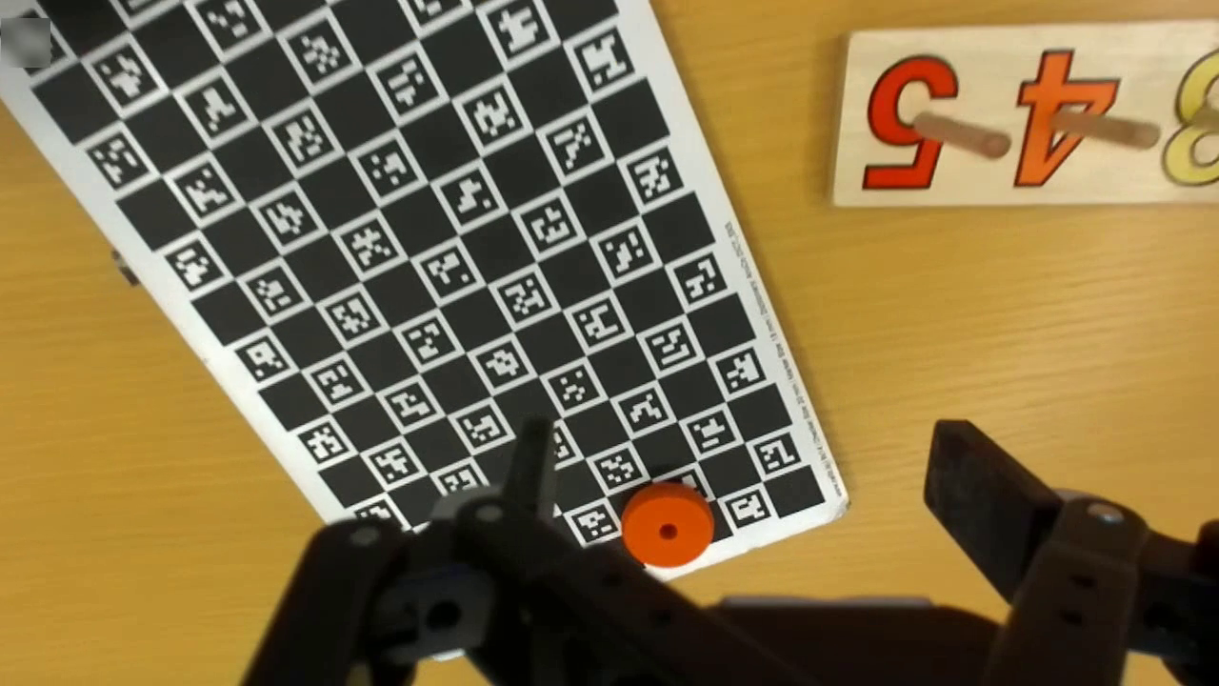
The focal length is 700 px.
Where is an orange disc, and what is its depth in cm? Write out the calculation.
Pixel: (667, 515)
Edges: (622, 524), (713, 524)
Size in the image = 713 - 622 = 91 px
Physical size ≈ 3.6 cm
Depth = focal length × physical size / size in the image = 700 × 3.6 / 91 = 27.7 cm
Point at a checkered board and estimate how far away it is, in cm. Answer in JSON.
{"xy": [395, 184], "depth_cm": 23.5}
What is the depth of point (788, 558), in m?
0.310
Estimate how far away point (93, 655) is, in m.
0.367
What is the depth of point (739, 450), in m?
0.275
